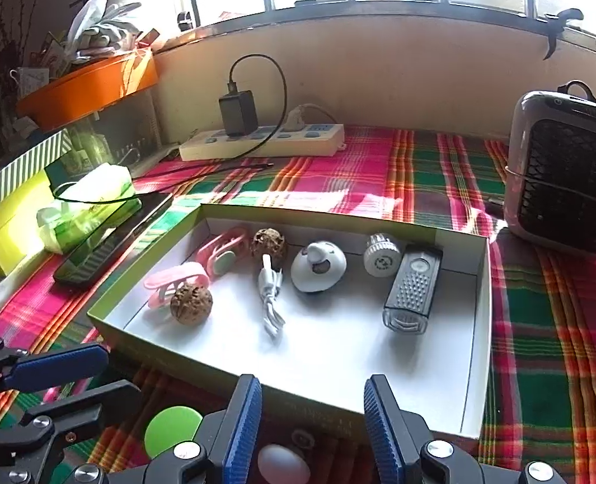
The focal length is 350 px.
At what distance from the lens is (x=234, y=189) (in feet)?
1.310

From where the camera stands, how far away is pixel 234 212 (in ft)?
0.956

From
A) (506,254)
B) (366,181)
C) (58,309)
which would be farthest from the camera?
(366,181)

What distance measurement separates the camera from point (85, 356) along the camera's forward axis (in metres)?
0.142

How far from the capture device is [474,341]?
17.9 centimetres

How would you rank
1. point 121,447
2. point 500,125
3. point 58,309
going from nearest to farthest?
point 121,447, point 58,309, point 500,125

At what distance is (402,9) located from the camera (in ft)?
1.359

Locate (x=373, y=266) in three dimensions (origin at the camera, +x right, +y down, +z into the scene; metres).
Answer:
(0.051, 0.016, 0.231)

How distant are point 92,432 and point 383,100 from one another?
1.793 ft

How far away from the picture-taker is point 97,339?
0.751ft

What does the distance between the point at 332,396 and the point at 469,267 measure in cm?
13.6

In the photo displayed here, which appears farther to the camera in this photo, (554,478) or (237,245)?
(237,245)

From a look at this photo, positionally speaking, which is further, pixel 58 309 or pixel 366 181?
pixel 366 181

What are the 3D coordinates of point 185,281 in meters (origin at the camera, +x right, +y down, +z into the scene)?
(-0.080, 0.026, 0.236)

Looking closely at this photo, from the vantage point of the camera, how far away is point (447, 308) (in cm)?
20.6

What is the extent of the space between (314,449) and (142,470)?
10.3 cm

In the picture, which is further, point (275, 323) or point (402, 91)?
point (402, 91)

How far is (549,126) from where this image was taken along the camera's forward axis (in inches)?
7.61

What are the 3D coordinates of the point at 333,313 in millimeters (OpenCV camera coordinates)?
(23, 46, 218)

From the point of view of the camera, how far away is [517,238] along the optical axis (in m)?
0.259

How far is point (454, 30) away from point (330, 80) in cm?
21.4

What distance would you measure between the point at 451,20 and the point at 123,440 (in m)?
0.602

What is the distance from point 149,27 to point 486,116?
0.576 m
